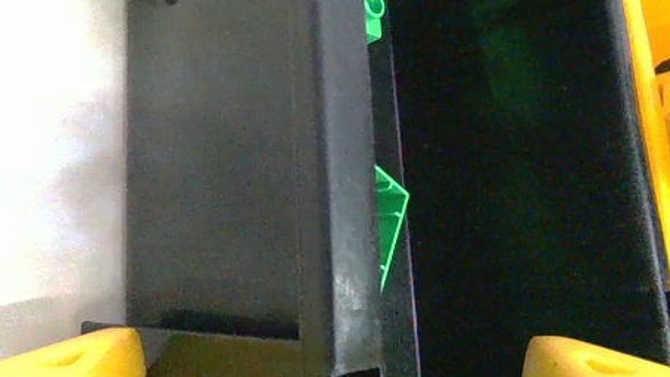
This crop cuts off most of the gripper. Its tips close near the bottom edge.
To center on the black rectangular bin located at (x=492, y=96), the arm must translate right.
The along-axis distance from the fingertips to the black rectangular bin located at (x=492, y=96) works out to 0.095 metres.
